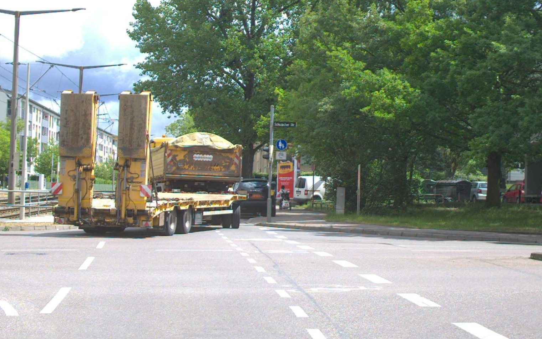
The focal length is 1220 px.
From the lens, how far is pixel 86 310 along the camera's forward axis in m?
12.9

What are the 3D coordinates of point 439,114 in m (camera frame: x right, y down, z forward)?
(5.61, -1.82, 41.01)

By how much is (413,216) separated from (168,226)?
15.0m

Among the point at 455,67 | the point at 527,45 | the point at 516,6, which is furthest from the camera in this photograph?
the point at 455,67

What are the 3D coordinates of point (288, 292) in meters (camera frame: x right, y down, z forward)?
(0.22, 1.54, 15.38)

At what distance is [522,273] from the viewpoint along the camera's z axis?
1880 cm

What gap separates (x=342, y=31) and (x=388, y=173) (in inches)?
251

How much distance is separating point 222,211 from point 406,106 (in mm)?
9446

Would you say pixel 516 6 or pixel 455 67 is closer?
pixel 516 6

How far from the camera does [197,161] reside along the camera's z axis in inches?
1573

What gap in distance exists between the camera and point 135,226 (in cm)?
2917

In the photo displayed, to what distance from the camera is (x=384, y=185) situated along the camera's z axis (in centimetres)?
4877

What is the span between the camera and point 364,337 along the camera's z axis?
11.2 m

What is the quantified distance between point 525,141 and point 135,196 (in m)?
12.2

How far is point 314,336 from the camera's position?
11.3 m

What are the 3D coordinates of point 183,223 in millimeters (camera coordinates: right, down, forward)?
(-2273, 1410, 31817)

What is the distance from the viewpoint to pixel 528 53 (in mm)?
33440

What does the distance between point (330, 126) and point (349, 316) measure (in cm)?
3430

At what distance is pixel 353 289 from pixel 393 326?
3.96 m

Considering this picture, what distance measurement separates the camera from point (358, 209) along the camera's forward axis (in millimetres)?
47721

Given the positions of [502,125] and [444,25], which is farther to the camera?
[444,25]

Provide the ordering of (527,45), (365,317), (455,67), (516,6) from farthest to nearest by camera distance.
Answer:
1. (455,67)
2. (516,6)
3. (527,45)
4. (365,317)
